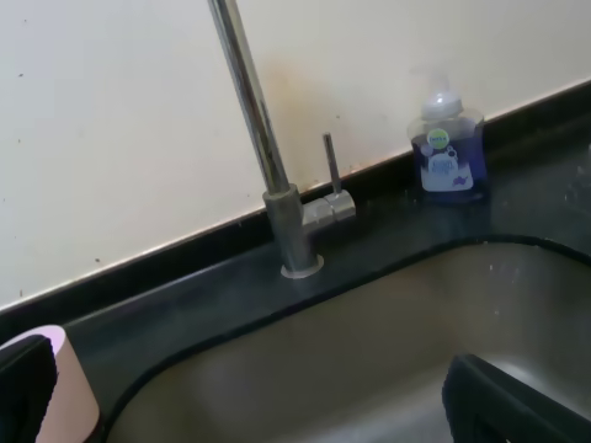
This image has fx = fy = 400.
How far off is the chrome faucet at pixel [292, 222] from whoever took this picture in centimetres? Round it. 42 cm or so.
